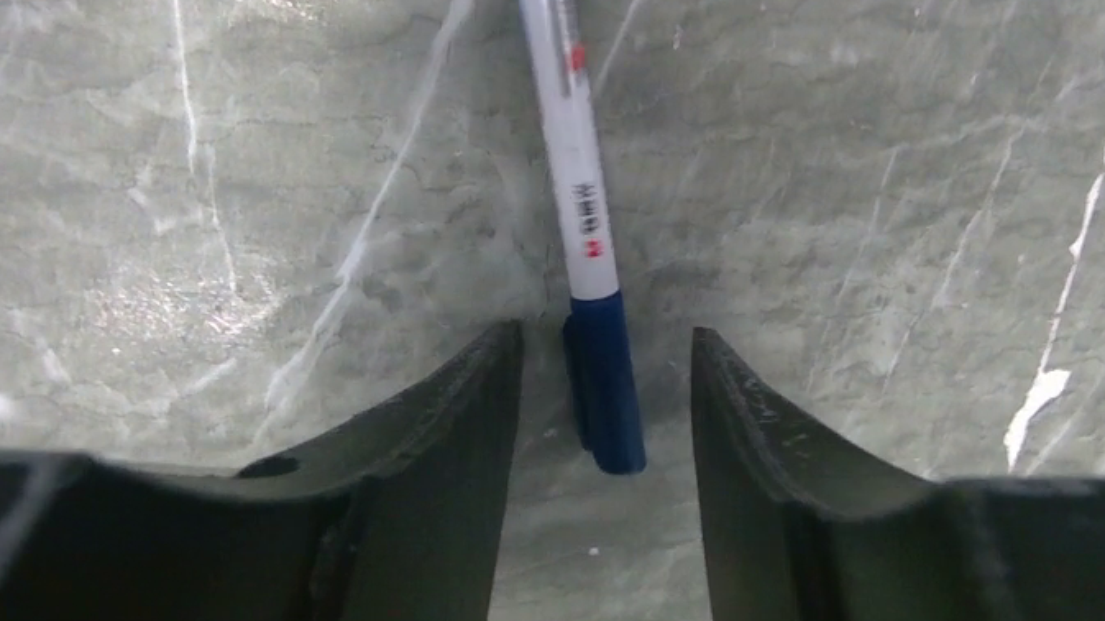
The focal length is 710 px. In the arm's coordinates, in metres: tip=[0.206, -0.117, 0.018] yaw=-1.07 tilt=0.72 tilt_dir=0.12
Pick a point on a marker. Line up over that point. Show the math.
Marker: at (595, 326)
Where the gripper would land: (605, 337)
Gap right in the image ≈ -0.003 m
Gap up in the image ≈ 0.003 m
Image right, in the arm's axes = (cos(yaw), sin(yaw)) = (cos(-1.07), sin(-1.07)) = (0.480, -0.877)
Image up, in the arm's axes = (-sin(yaw), cos(yaw)) = (0.877, 0.480)
Move = gap right · image right + gap up · image up = -0.003 · (0.480, -0.877) + 0.003 · (0.877, 0.480) = (0.001, 0.004) m
Target = tip + move = (0.206, -0.117) + (0.001, 0.004) = (0.207, -0.113) m
Length of the move = √(0.001² + 0.004²) = 0.004 m
Lined up before the move (within 0.02 m)? 0.004 < 0.02, so yes
